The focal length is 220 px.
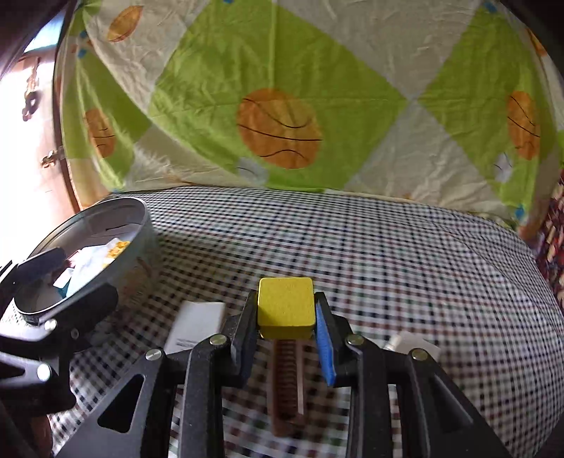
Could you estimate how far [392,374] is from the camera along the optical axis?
0.201 feet

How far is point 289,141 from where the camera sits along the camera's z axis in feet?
1.187

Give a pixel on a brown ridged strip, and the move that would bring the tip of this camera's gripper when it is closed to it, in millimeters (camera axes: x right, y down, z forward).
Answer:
(287, 381), offset (1, 61, 1)

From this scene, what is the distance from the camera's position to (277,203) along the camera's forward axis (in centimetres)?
38.8

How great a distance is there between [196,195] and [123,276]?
29.7 cm

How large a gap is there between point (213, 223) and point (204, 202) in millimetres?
93

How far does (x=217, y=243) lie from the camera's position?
0.950 feet

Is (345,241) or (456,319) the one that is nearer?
(456,319)

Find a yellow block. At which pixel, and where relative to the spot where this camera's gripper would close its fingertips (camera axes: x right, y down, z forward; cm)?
(286, 307), offset (0.0, -0.4, -2.4)

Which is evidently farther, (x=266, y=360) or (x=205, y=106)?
(x=205, y=106)

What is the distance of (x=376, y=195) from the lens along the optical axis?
401 mm

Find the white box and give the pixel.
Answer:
(197, 328)

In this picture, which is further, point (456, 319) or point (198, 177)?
point (198, 177)

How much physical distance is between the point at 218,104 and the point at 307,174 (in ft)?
0.727

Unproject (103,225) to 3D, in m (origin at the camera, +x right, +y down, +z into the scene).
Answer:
(-0.341, -0.032, 0.302)

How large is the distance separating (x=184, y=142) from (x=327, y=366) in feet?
1.583

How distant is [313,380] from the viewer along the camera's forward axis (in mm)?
140

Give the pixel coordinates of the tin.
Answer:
[88, 247]

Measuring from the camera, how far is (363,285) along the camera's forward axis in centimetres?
22.2

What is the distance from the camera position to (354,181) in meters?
0.393

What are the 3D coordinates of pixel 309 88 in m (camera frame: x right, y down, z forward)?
(0.042, -0.256, 0.293)
